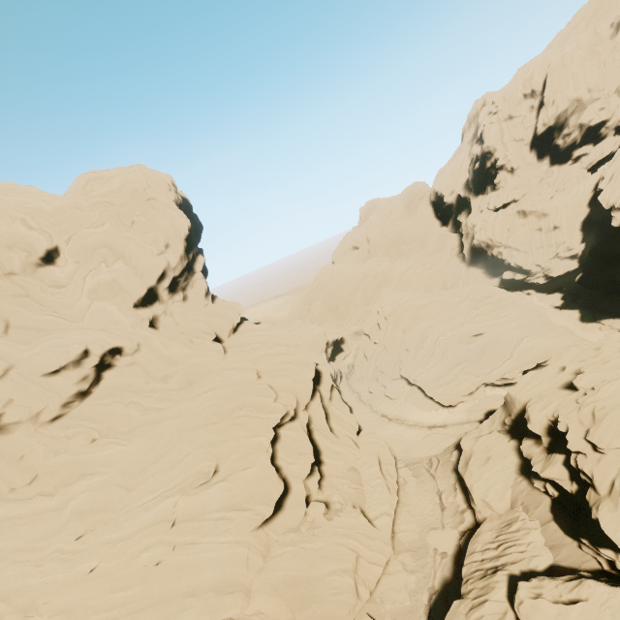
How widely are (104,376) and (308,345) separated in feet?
115

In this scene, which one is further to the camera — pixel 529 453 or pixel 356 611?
pixel 529 453

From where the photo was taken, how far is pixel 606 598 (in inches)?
488

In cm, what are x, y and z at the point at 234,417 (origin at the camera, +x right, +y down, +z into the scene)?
(-618, 882, 2553)

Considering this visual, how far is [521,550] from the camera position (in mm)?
17719

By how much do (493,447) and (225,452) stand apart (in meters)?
22.6

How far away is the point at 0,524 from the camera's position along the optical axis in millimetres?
20719

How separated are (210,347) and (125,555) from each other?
16.7 m

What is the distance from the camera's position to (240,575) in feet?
62.0

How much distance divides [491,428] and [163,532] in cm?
2941

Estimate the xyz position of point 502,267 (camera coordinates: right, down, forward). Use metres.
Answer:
(40.51, -8.88, 65.31)

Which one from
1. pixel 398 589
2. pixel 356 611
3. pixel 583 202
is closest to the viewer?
pixel 356 611

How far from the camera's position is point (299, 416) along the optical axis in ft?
94.5

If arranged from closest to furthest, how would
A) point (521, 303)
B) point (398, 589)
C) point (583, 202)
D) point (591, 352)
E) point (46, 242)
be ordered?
point (398, 589)
point (591, 352)
point (46, 242)
point (521, 303)
point (583, 202)

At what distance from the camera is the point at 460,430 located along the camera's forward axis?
3850 cm

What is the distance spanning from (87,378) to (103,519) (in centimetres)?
1089

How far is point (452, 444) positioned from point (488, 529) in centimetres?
1579

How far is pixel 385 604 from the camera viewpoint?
21078 millimetres

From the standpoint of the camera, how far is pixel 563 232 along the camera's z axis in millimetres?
54344

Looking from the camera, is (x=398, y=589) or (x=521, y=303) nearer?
(x=398, y=589)

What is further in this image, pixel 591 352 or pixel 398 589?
pixel 591 352

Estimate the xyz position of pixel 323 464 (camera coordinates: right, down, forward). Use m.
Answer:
(1.21, 14.24, 28.58)

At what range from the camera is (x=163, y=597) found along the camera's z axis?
59.5 feet
